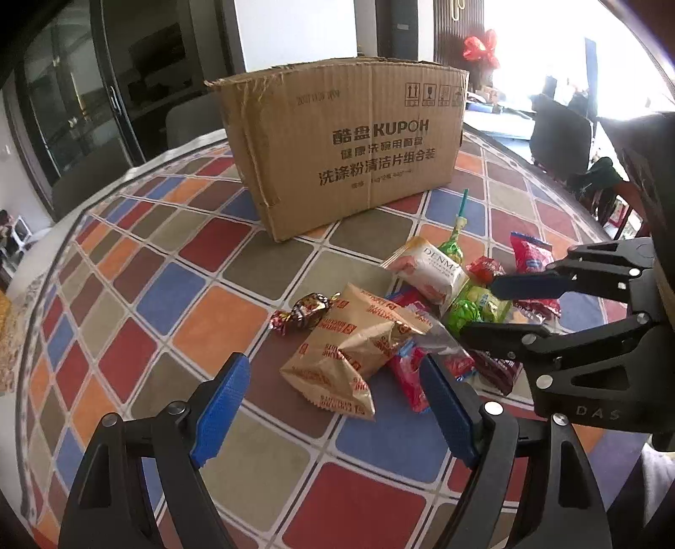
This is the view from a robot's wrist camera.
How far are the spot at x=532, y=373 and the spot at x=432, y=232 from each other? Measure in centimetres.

18.1

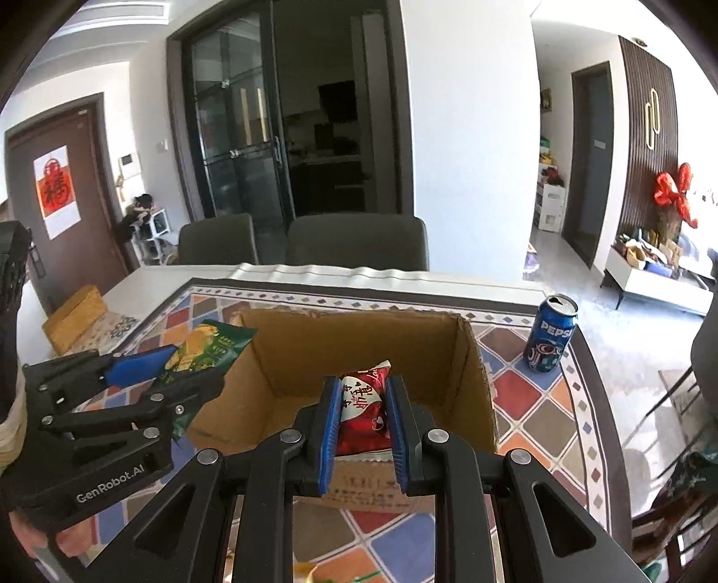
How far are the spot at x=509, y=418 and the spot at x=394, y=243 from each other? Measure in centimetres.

47.0

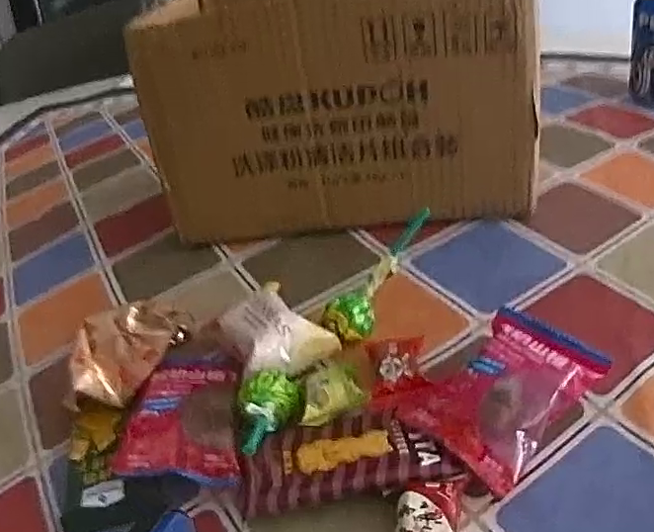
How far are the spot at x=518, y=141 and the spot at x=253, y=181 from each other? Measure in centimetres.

15.7

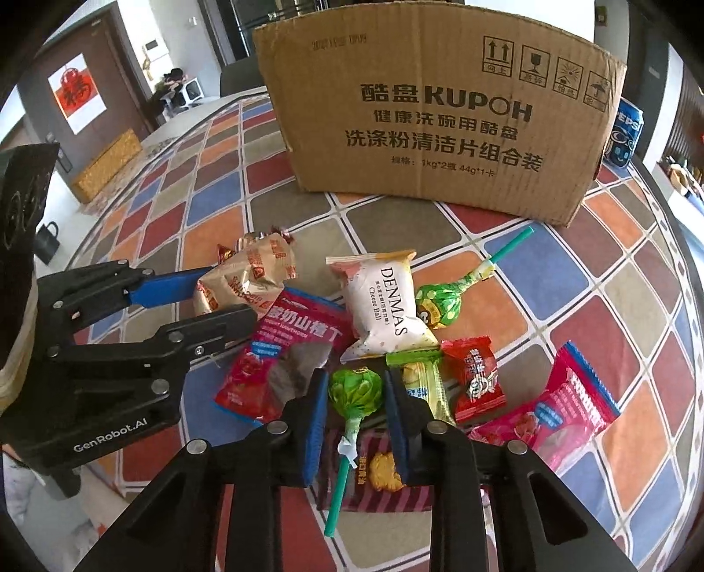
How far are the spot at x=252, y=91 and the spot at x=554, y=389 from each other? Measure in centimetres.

89.4

